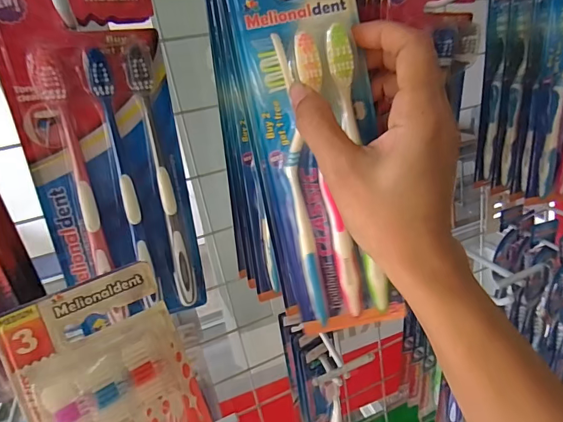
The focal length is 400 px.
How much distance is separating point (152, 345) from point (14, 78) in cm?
16.4

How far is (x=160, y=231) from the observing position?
0.284m

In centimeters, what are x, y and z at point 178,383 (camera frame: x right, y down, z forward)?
(-5.3, 9.1, 22.0)

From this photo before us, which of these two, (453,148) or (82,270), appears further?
(82,270)

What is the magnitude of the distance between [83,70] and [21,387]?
162mm

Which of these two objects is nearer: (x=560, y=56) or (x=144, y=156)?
(x=144, y=156)

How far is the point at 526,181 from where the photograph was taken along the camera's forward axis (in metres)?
0.392

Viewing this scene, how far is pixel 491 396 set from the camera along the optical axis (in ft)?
0.705

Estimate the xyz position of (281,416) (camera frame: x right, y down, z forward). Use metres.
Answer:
(0.001, 0.256, 0.515)

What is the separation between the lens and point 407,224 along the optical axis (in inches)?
7.63

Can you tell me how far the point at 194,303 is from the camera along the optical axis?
1.026ft

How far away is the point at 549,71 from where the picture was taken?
343mm

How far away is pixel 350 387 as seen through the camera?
52.5cm

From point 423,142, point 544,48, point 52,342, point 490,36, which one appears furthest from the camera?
point 490,36

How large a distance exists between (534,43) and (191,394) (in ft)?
1.303

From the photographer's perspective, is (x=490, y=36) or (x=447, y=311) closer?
(x=447, y=311)

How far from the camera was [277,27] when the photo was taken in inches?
9.04

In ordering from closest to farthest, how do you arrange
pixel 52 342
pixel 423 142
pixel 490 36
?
pixel 423 142 → pixel 52 342 → pixel 490 36

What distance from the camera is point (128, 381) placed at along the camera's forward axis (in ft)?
0.668

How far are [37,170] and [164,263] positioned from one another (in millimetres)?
96

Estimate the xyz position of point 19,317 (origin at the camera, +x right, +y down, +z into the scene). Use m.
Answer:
(-0.124, 0.050, 0.205)

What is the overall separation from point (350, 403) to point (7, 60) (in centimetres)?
51.3

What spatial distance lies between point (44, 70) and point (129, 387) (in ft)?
0.554
